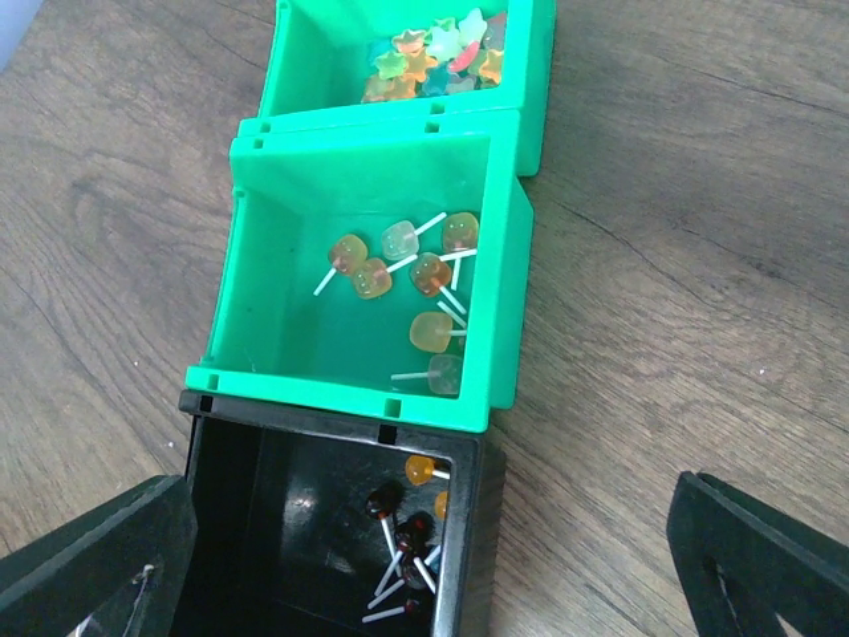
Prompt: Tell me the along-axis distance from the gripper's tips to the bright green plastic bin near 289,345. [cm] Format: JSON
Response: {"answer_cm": 19.7}

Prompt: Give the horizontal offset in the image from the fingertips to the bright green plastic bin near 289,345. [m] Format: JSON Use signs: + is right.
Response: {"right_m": -0.082}

